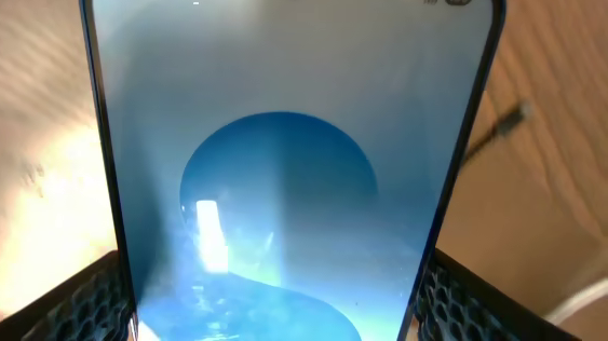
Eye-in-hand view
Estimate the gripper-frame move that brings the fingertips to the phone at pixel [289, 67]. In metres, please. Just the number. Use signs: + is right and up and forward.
[0.006, 0.057, -0.006]

